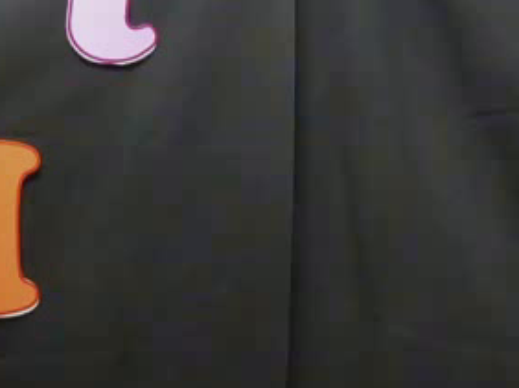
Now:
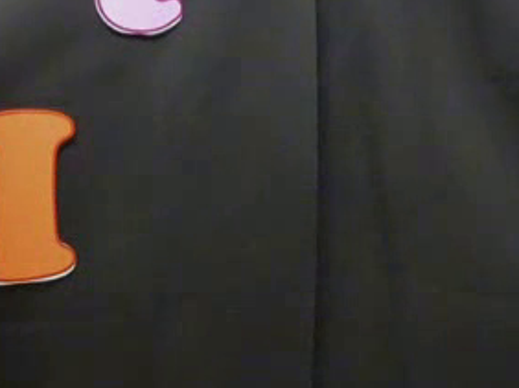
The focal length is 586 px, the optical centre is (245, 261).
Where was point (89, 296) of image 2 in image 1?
[51, 334]
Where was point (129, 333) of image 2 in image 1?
[93, 372]
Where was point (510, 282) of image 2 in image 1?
[489, 327]
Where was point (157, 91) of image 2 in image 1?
[127, 122]
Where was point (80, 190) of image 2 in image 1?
[44, 224]
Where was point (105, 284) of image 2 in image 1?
[69, 321]
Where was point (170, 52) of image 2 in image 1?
[142, 82]
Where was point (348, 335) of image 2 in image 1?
[321, 378]
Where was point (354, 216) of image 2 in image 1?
[329, 255]
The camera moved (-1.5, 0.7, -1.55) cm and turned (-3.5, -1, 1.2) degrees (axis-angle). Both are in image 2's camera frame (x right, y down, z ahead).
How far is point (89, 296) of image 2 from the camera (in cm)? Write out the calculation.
In image 1: (51, 334)
Lens distortion: too large to triangulate
Depth by eye ≈ 41.3 cm
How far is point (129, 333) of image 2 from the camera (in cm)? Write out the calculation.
In image 1: (93, 372)
Lens distortion: too large to triangulate
Depth by eye ≈ 43.3 cm
